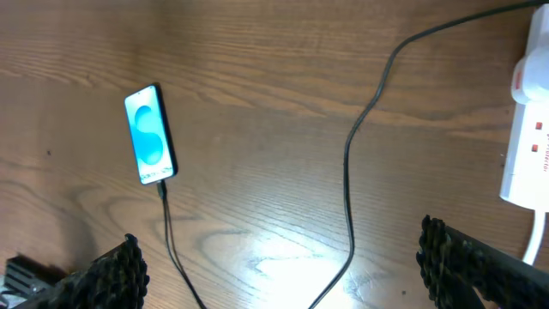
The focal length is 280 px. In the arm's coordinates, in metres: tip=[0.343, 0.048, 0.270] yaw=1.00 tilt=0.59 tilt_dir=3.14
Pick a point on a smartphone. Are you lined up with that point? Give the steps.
Smartphone: at (146, 112)
Where the gripper would land: (346, 192)
Gap right in the picture ≈ -0.324 m
Gap up in the picture ≈ 0.123 m
Picture right, in the arm's axes = (cos(yaw), sin(yaw)) = (cos(1.00), sin(1.00)) = (0.540, 0.841)
Picture up, in the arm's axes = (-sin(yaw), cos(yaw)) = (-0.841, 0.540)
Move = gap right * picture right + gap up * picture up = -0.324 * (0.540, 0.841) + 0.123 * (-0.841, 0.540) = (-0.278, -0.206) m
Goal = tip + move = (0.343, 0.048) + (-0.278, -0.206) = (0.065, -0.158) m
Length of the move = sqrt((-0.278)^2 + (-0.206)^2) = 0.346 m
Lined up (within 0.02 m)? 0.346 >= 0.02, so no
